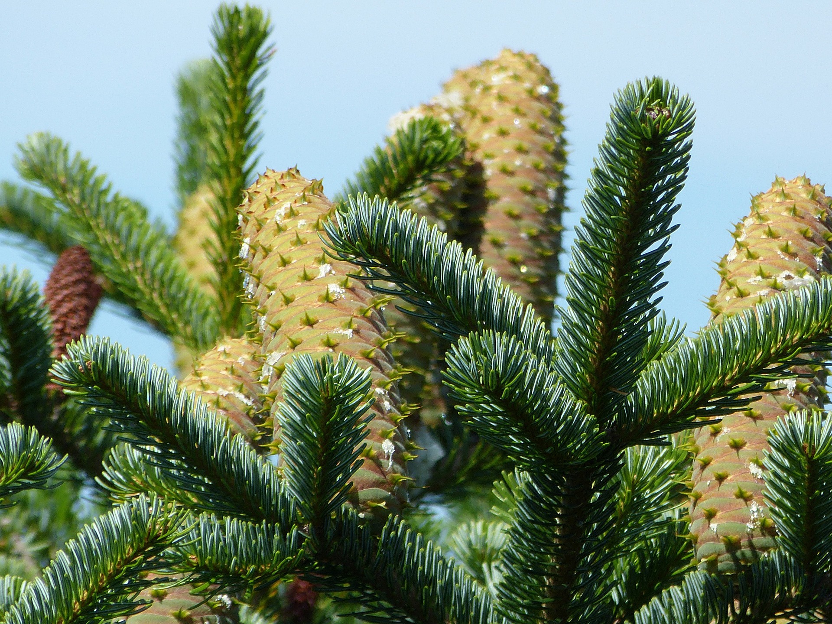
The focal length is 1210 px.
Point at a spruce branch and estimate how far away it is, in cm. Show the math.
Position in the image: (623, 243)
Edge pixels: (588, 410), (658, 78)
Span in the image = sqrt((658 - 588)**2 + (410 - 78)**2) = 339 px
Real span ~ 11.0 cm
Depth = focal length * real span / span in the image = 1210 * 11.0 / 339 = 39.3 cm
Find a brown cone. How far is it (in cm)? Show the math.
Position in the image: (71, 297)
Edge pixels: (62, 356), (78, 245)
Span in the image = sqrt((78 - 62)**2 + (356 - 245)**2) = 112 px
Real span ~ 5.8 cm
Depth = focal length * real span / span in the image = 1210 * 5.8 / 112 = 62.7 cm
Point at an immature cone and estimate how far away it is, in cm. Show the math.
Position in the image: (319, 319)
Edge pixels: (261, 177), (398, 506)
Span in the image = sqrt((398 - 261)**2 + (506 - 177)**2) = 356 px
Real span ~ 13.9 cm
Depth = focal length * real span / span in the image = 1210 * 13.9 / 356 = 47.2 cm
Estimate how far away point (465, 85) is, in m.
0.70
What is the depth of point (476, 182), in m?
0.65
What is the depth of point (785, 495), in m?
0.41
